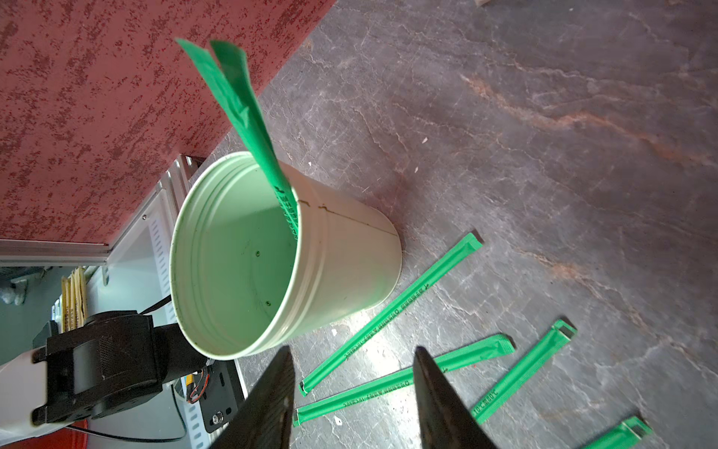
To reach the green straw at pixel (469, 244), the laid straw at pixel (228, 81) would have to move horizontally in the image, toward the right.
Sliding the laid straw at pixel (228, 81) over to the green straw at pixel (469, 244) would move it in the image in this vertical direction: down.
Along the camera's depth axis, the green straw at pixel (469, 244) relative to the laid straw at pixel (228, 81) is farther.
